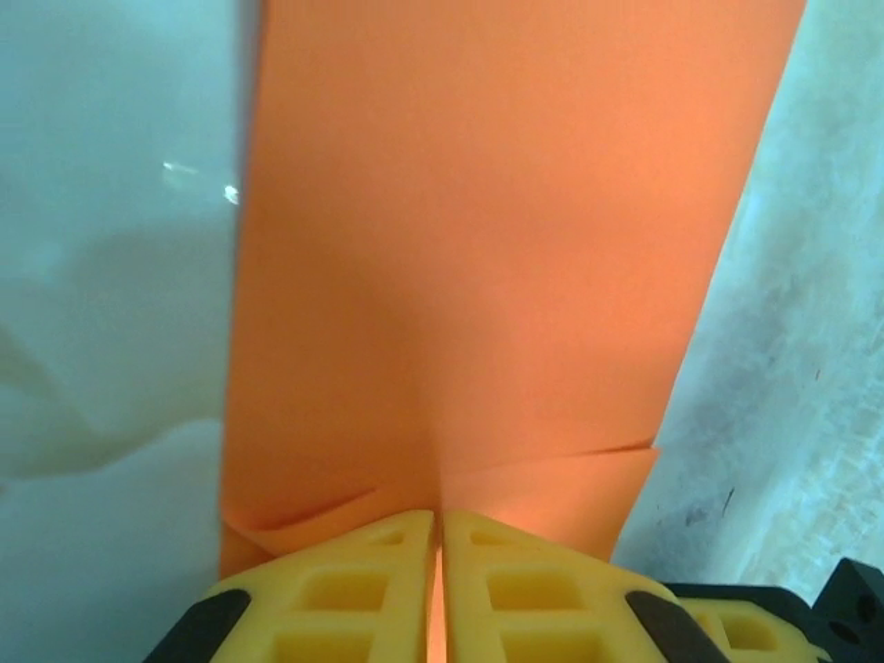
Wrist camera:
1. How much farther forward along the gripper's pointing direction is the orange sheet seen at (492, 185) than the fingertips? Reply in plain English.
Measured along the approach axis, the fingertips are short of the orange sheet seen at (492, 185) by 1.1 centimeters.
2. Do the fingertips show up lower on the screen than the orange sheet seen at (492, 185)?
Yes.
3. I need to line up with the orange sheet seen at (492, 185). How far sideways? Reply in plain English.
The lateral offset of the orange sheet seen at (492, 185) from the gripper fingertips is 0.8 centimeters right.
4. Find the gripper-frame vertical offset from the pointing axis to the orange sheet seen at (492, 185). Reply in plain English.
To line the gripper up with the orange sheet seen at (492, 185) in its own frame, it must move 5.7 centimeters up.
